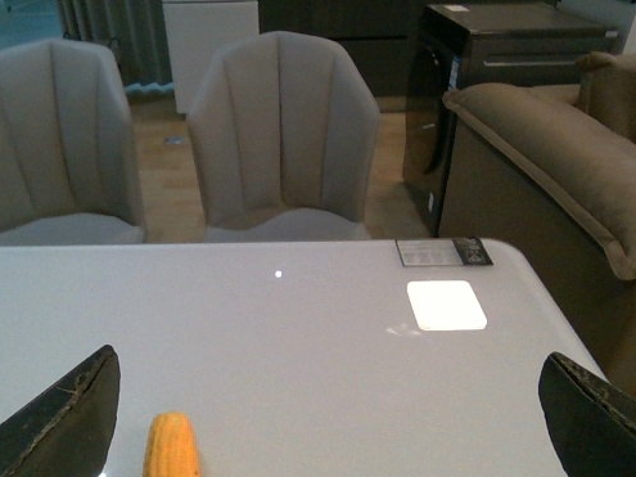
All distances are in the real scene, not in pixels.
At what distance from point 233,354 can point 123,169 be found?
0.80 metres

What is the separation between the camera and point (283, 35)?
1.18m

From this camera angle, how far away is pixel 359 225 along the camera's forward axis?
4.434 feet

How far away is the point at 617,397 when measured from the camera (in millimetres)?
86

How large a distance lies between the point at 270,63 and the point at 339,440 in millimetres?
922

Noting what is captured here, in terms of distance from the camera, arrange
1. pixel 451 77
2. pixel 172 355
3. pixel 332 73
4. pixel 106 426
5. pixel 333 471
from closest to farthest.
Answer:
pixel 106 426, pixel 333 471, pixel 172 355, pixel 332 73, pixel 451 77

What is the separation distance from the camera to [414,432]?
0.52m

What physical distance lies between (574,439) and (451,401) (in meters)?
0.50

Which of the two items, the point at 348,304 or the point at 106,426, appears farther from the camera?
the point at 348,304

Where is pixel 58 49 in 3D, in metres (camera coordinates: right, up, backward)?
(-0.603, 0.440, -1.159)

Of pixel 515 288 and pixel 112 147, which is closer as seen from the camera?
pixel 515 288

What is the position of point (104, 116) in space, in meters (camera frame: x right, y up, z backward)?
(-0.502, 0.288, -1.181)

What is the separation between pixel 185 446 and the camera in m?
0.42

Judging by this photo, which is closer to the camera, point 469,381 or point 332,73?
point 469,381

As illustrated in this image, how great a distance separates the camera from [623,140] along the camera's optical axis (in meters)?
1.27

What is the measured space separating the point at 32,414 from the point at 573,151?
130.9 centimetres

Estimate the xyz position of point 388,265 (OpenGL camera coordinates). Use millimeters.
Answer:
(106, -41, -780)

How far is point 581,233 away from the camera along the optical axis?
1135 mm

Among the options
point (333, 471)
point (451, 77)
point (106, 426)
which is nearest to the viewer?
point (106, 426)

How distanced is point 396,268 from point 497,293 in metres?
0.15

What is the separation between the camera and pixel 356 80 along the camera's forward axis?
117.9cm

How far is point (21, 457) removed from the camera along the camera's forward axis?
6.6 cm
